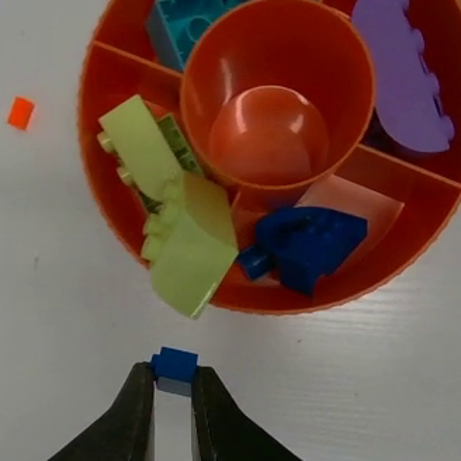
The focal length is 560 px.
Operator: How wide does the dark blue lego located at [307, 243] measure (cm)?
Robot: 4.0 cm wide.
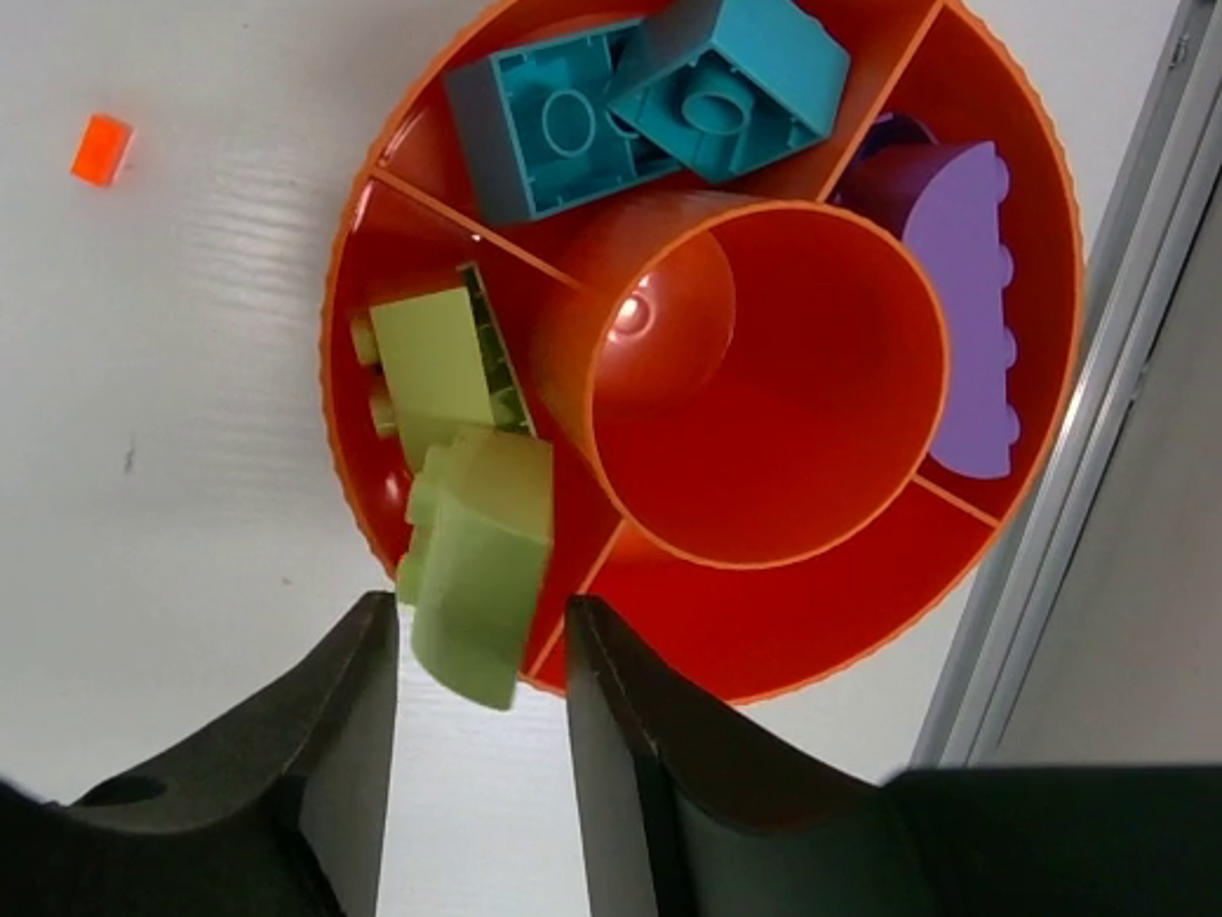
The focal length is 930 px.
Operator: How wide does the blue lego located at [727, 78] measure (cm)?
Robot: 3.7 cm wide.
